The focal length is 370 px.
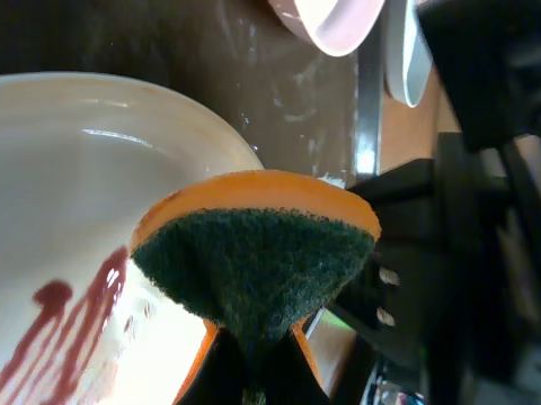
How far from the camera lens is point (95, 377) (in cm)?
10.9

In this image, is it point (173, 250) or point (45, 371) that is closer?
point (173, 250)

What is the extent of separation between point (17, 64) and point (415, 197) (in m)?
0.121

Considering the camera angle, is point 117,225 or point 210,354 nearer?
point 210,354

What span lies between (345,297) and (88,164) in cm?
10.4

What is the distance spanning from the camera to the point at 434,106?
647 millimetres

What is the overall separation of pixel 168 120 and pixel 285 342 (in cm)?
7.9

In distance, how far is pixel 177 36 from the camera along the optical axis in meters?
0.118

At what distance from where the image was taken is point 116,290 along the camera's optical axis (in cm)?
11.1

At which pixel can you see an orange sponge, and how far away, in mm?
(257,253), 69 mm

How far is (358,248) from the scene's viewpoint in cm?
7.2

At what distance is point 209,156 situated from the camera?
0.137 meters

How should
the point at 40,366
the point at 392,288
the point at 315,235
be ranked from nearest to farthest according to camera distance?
the point at 315,235 < the point at 40,366 < the point at 392,288

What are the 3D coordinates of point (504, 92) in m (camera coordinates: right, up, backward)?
(0.053, 0.025, -0.084)

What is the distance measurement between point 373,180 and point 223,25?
0.270 ft

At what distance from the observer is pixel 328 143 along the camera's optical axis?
0.245 meters

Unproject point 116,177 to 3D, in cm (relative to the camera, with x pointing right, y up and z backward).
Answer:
(-4.5, 0.7, -10.5)

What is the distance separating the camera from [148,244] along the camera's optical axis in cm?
7.1
